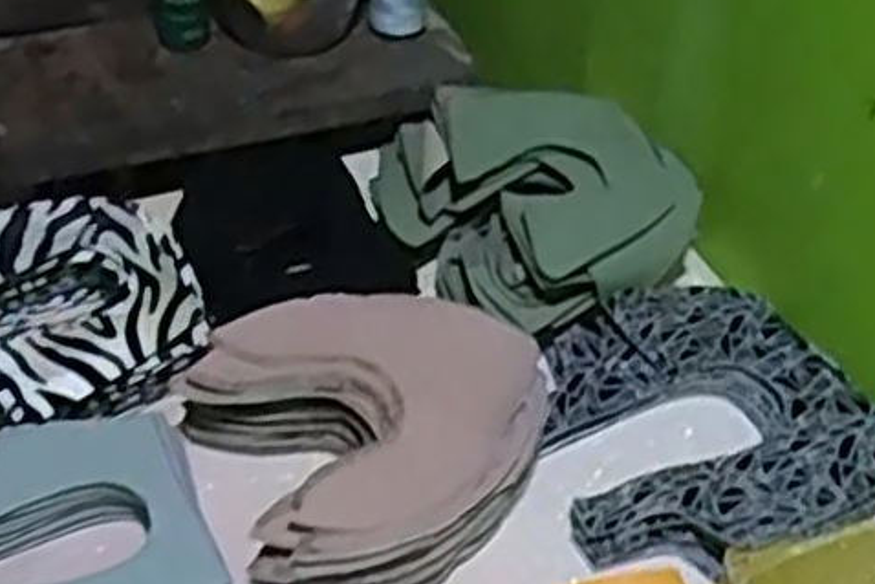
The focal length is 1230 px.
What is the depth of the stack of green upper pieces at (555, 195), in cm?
78.1
